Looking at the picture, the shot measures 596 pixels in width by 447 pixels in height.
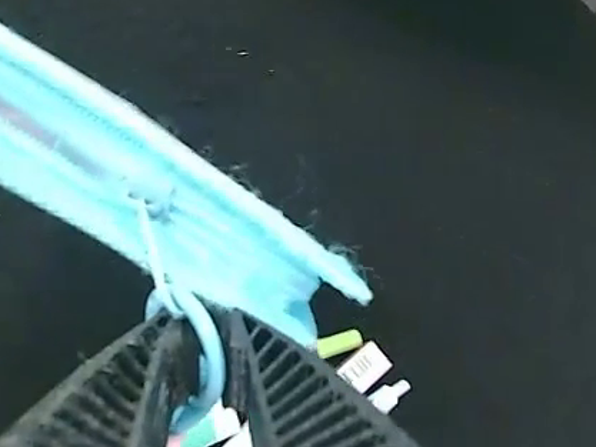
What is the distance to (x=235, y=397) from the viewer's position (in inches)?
4.82

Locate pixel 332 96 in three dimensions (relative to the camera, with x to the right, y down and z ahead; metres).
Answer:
(0.019, -0.070, 0.363)

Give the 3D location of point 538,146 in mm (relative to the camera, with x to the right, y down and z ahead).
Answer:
(141, -45, 396)

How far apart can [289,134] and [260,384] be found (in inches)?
9.93

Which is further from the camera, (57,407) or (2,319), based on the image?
(2,319)

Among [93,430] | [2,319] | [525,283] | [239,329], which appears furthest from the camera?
[525,283]

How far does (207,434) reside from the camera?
0.304 m

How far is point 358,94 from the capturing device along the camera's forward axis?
14.47 inches

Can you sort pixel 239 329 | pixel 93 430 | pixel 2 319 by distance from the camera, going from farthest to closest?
pixel 2 319, pixel 239 329, pixel 93 430

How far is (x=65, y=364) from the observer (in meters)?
0.295

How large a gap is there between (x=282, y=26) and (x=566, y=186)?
0.191 meters

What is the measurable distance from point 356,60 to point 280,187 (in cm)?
8.9

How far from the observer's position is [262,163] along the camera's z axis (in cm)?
34.2

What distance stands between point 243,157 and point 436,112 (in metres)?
0.119

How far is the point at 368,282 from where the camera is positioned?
0.348m

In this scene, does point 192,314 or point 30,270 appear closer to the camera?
point 192,314

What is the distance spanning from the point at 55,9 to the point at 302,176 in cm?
15.3

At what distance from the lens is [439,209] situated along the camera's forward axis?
0.368m

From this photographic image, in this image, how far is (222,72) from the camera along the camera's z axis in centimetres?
34.6

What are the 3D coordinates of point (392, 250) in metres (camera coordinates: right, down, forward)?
(0.051, 0.015, 0.355)

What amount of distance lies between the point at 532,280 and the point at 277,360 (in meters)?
0.294

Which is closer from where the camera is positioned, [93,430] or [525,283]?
[93,430]

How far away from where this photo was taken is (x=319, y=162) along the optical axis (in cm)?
35.2
